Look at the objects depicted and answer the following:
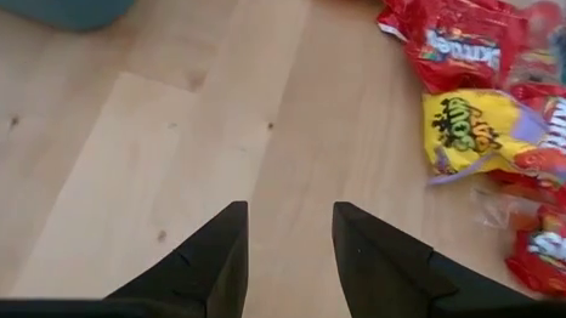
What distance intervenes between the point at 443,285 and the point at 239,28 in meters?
0.216

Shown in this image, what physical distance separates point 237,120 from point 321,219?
0.072 meters

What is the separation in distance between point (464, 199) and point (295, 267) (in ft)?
0.348

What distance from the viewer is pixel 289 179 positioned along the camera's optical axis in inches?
8.49

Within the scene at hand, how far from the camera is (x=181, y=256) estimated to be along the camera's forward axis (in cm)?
7.2

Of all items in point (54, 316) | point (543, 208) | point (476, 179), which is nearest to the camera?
point (54, 316)

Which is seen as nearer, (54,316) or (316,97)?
(54,316)

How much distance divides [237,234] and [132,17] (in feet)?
0.663

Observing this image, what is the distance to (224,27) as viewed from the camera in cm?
24.4

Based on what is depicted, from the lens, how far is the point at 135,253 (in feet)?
0.620

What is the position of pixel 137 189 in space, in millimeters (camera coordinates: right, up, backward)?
(-75, -16, -200)

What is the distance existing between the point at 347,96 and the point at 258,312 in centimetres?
13.3

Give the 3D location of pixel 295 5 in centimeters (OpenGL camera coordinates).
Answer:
(0.8, 10.2, -25.9)

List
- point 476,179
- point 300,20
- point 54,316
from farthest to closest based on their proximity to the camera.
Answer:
point 300,20, point 476,179, point 54,316

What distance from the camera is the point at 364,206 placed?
21.7cm

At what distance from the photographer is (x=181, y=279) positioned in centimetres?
6.3

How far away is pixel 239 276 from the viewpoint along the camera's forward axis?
8.7 cm

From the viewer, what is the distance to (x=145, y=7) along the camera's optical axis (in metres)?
0.239

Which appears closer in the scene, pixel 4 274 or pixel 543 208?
pixel 4 274

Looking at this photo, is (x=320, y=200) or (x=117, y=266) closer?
(x=117, y=266)

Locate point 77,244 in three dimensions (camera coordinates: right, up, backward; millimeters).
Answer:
(-100, -41, -186)

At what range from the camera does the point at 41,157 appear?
197mm

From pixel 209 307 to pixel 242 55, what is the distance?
0.198 m
